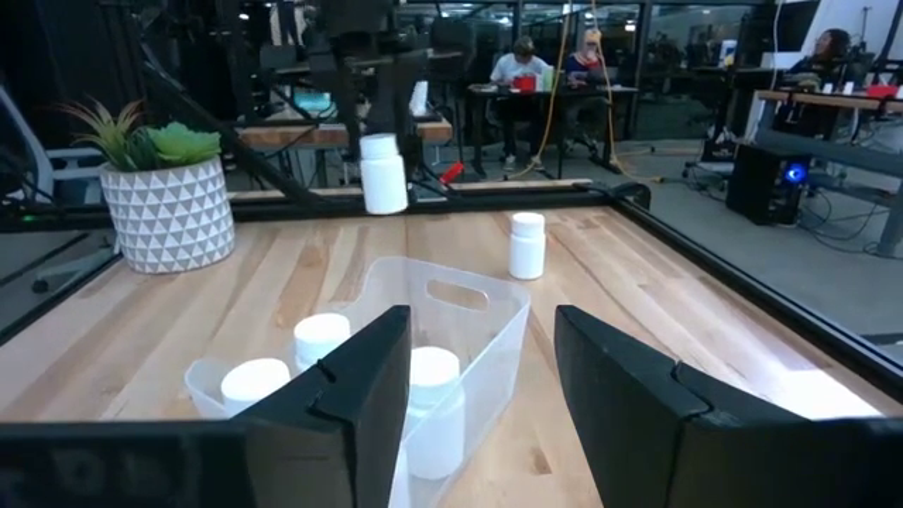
Q: Gripper needs to face the round white cap at pixel (433, 360). What's the shift across and up/down?
A: 2.0 centimeters left and 9.6 centimeters down to line up with the round white cap at pixel (433, 360).
Q: Is the bottle at pixel (528, 223) left or right of the gripper, and by how much?
A: About 7.6 centimeters right, I think.
Q: How deep is the bottle at pixel (528, 223) relative to the fingertips, in the gripper's pointing direction?
A: The bottle at pixel (528, 223) is 39.3 centimeters ahead.
Q: How far forward of the tool tip is the round white cap at pixel (433, 360), along the tool axis?
A: It's 13.3 centimeters.
